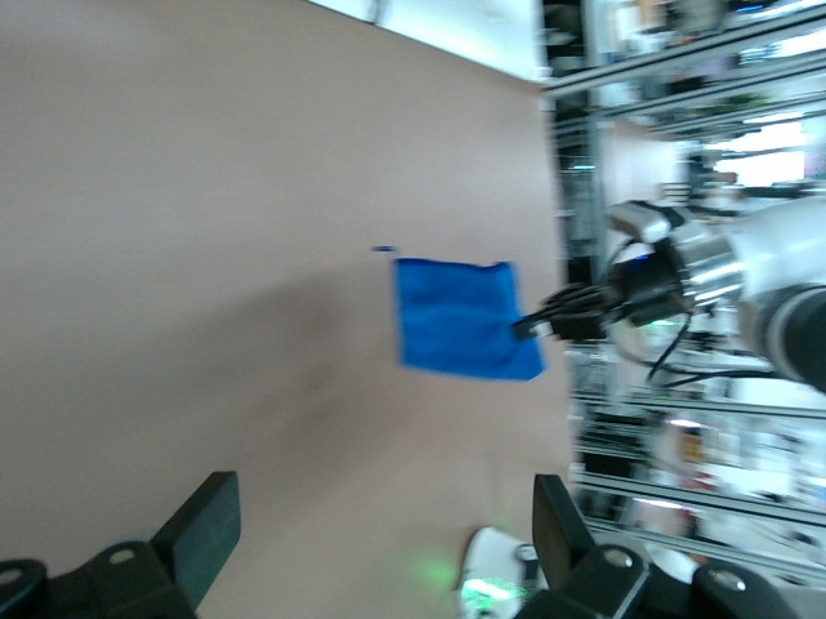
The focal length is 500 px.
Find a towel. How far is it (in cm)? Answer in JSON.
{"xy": [457, 308], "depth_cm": 54.6}
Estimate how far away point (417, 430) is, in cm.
85.4
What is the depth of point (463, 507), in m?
0.989
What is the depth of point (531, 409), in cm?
130.0
